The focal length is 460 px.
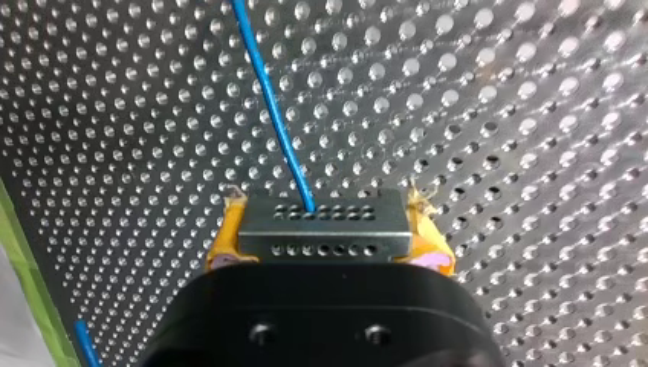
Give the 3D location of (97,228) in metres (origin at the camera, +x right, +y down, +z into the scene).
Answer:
(-0.205, 0.029, 0.413)

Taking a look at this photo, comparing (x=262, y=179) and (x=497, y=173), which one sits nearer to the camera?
(x=497, y=173)

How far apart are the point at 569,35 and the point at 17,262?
0.513 m

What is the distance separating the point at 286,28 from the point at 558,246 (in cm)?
20.8

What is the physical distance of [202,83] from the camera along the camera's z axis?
31.5cm

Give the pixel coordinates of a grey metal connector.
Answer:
(321, 225)

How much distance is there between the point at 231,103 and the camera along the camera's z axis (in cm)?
31.3

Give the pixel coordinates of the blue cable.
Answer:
(272, 115)

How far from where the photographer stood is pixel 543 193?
26.3 centimetres

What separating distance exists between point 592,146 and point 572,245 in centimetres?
6.1

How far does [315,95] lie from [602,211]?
0.178 m

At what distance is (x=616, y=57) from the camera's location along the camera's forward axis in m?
0.227

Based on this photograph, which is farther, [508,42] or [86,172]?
[86,172]

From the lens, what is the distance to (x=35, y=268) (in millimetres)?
470

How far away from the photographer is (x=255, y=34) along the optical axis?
0.287 m

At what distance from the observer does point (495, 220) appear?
0.280m

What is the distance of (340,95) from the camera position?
283 mm

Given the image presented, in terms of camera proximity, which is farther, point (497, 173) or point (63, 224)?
point (63, 224)

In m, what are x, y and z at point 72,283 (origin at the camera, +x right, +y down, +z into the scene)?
(-0.252, 0.087, 0.460)
